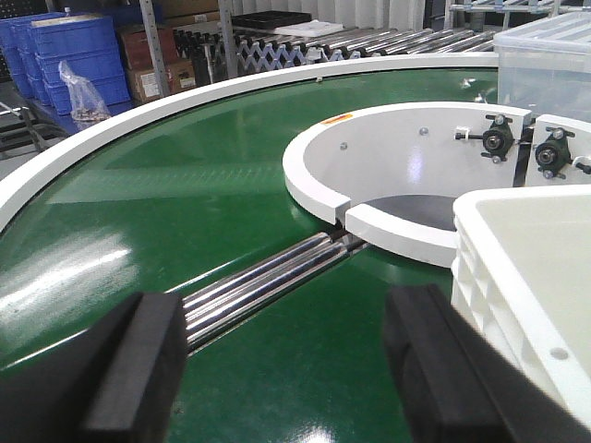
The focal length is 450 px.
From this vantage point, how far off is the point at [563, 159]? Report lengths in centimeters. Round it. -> Around 88 cm.
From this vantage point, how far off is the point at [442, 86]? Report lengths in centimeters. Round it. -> Around 133 cm.
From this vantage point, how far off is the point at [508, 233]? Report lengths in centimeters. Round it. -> Around 32 cm.
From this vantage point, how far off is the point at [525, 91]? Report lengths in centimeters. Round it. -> Around 102 cm.
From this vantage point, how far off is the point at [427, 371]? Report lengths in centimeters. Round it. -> Around 9 cm.
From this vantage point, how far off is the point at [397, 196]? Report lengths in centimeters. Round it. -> Around 106 cm.
